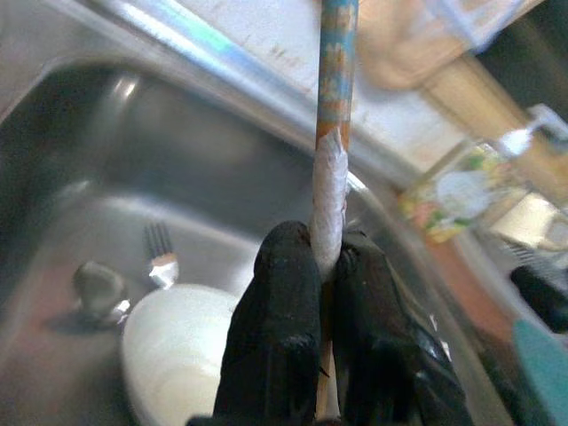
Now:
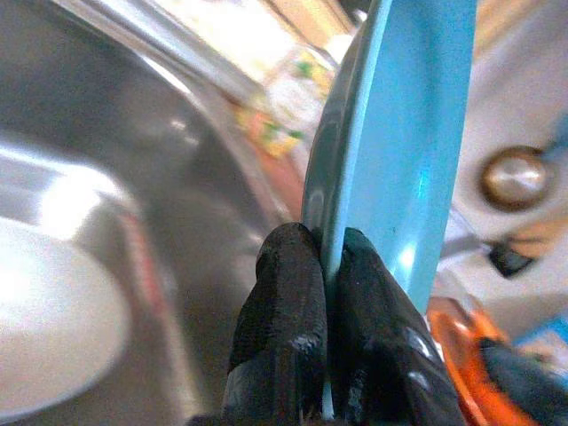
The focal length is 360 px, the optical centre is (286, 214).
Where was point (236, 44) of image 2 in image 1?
[400, 138]
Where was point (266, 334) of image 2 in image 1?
on the gripper
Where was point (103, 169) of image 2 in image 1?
hidden
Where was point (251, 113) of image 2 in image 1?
[416, 201]
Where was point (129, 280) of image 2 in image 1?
hidden
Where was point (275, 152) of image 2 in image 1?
[440, 238]
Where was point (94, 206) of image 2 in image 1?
hidden
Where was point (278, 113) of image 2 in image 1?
[445, 202]
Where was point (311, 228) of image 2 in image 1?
on the gripper
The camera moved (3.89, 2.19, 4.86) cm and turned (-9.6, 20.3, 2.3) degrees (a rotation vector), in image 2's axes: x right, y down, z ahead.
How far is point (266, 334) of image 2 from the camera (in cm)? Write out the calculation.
Match in image 1: it moves with the camera, so can't triangulate
Depth ≈ 6.0 cm
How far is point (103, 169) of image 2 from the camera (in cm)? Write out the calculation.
Match in image 1: hidden, so can't triangulate
Depth ≈ 37.3 cm
